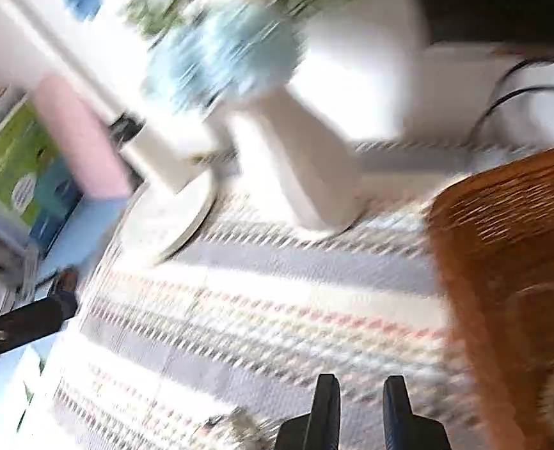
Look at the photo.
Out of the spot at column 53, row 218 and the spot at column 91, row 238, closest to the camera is the spot at column 91, row 238.
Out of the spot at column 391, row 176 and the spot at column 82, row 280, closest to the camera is the spot at column 391, row 176.
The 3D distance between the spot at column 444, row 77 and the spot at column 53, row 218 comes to 76.6 centimetres.
